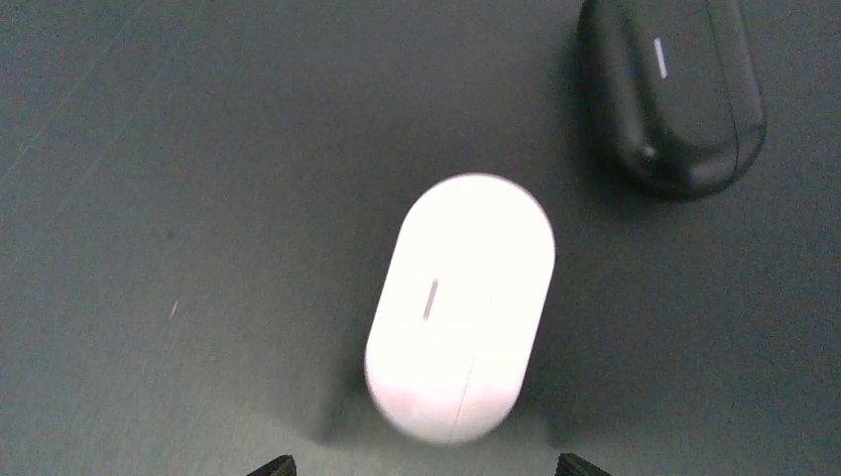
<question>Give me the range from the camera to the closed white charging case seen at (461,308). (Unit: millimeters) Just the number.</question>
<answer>102</answer>
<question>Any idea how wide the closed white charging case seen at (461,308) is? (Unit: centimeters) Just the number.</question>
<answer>3.9</answer>
